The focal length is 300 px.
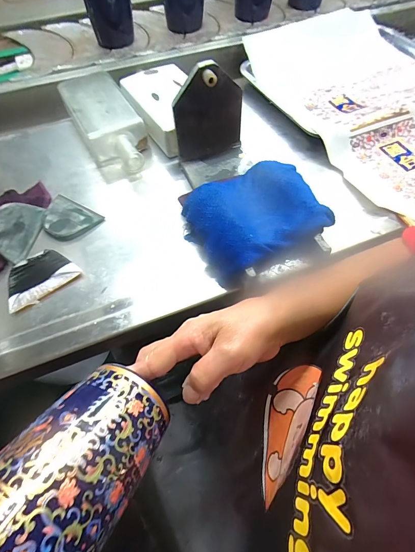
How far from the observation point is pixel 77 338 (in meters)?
0.328

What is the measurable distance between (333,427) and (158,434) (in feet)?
0.395

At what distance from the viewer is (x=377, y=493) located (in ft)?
0.439

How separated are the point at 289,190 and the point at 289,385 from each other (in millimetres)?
220

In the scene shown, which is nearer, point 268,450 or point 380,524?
point 380,524

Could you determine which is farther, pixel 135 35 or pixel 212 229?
pixel 135 35

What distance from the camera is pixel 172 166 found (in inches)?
18.69

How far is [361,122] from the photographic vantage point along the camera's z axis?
472 mm

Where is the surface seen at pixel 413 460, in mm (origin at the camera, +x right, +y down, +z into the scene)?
(84, 76, 124)

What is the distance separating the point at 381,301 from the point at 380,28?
0.715 meters

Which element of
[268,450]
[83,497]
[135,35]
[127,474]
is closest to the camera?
[83,497]

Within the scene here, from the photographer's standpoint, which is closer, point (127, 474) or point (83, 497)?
point (83, 497)

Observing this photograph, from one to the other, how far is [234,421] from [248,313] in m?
0.159

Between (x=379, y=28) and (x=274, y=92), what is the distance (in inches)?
12.35

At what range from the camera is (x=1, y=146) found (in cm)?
50.3

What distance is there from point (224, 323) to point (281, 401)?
0.123m

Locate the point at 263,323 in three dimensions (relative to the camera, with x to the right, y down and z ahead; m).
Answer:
(0.044, 0.037, 0.239)

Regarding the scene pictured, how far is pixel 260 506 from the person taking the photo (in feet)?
0.885

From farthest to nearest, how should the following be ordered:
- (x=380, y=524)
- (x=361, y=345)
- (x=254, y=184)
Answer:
(x=254, y=184)
(x=361, y=345)
(x=380, y=524)

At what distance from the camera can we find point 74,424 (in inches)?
7.43

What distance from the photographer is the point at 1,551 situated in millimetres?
139

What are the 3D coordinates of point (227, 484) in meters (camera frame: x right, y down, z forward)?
(0.020, 0.208, 0.303)

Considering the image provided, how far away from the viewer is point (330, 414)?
0.624 ft
